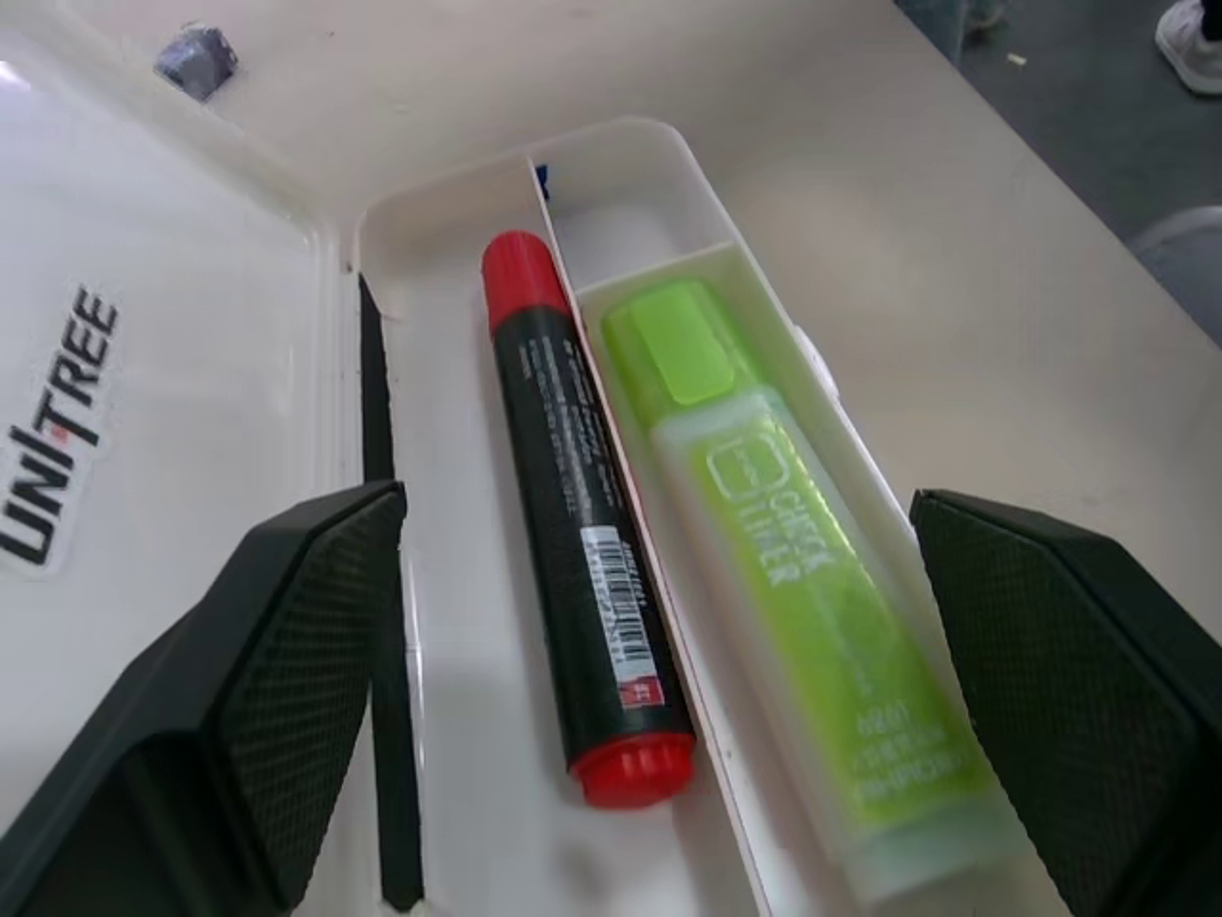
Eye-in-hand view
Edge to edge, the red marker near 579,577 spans 18 millimetres.
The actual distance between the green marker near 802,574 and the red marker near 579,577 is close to 34 millimetres.
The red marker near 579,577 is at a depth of 118 millimetres.
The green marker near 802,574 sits 113 millimetres from the camera.
